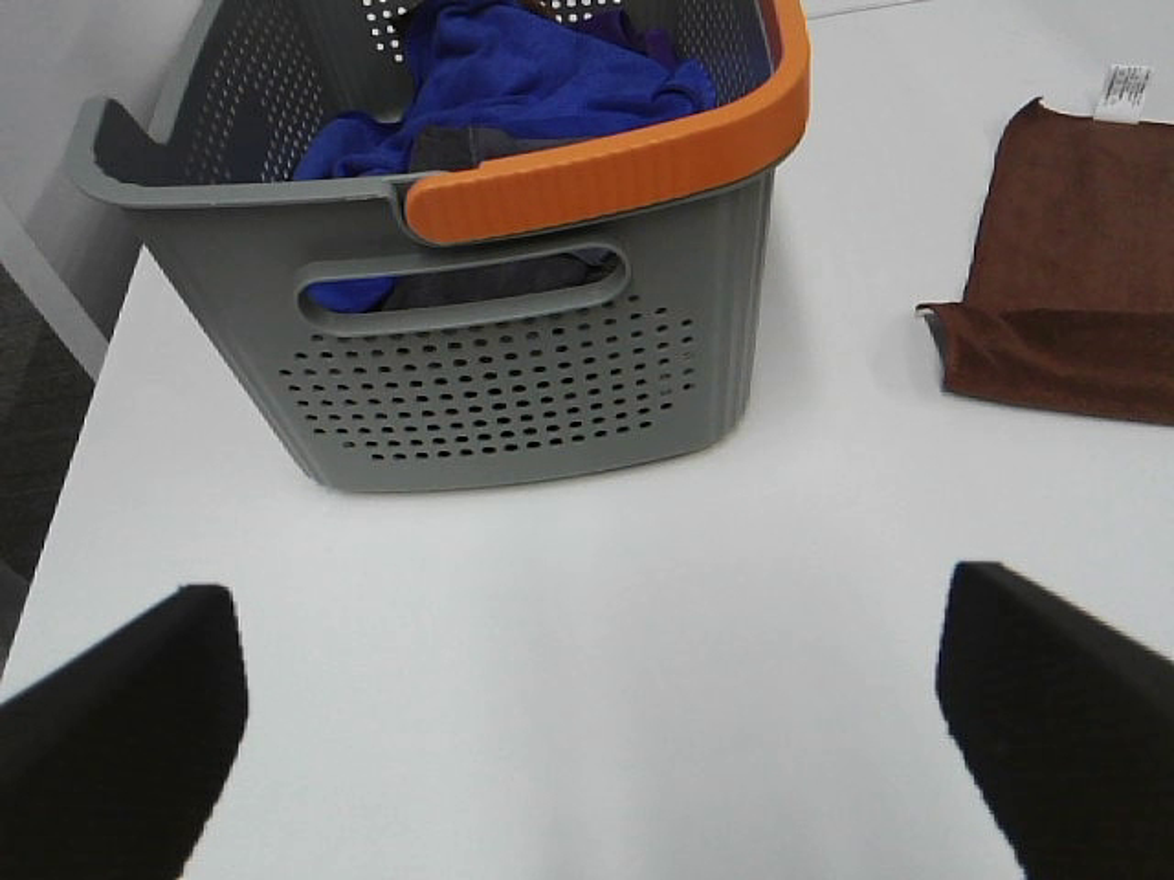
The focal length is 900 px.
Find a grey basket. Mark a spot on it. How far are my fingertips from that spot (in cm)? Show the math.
Where the fingertips would meet: pixel (582, 638), depth ≈ 12.1 cm
Grey basket: pixel (617, 371), depth ≈ 37.8 cm
Ahead = object depth - fingertip depth = 37.8 - 12.1 = 25.7 cm
Right of the fingertips ≈ 1.4 cm
Down from the fingertips ≈ -4.4 cm
Total distance = sqrt(ahead^2 + right^2 + down^2) = sqrt(25.7^2 + 1.4^2 + (-4.4)^2) = 26.1 cm
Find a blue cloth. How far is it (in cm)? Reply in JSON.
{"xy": [496, 65], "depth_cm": 59.0}
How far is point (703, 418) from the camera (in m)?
0.42
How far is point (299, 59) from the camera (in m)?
0.57
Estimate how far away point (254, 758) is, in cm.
36.9
